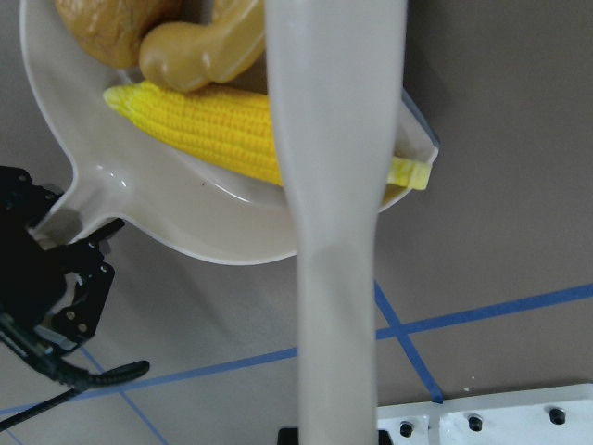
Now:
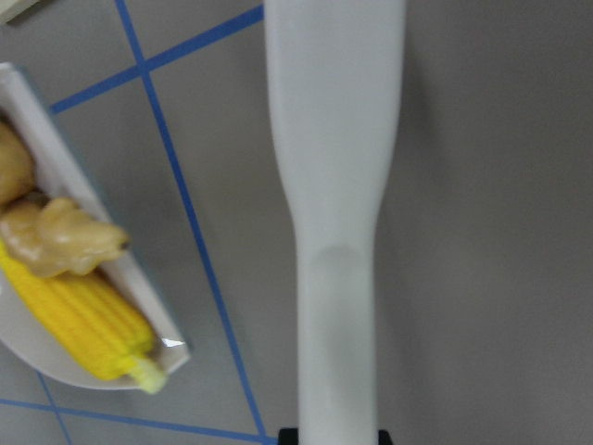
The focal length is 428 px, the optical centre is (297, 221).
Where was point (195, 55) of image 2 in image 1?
out of view
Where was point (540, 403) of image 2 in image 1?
out of view
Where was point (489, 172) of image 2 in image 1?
out of view
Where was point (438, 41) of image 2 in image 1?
out of view
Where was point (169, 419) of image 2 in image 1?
[259, 350]
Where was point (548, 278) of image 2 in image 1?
out of view
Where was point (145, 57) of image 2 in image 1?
out of view
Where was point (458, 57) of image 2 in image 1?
out of view
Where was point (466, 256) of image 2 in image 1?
out of view
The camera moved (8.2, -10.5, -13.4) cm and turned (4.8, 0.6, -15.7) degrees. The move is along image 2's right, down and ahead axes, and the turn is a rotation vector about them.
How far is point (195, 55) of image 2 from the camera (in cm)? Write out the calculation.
Match in image 1: out of view, so can't triangulate
Depth ~ 35.5 cm
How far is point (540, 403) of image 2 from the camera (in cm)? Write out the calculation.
Match in image 1: out of view, so can't triangulate
Depth ~ 31.9 cm
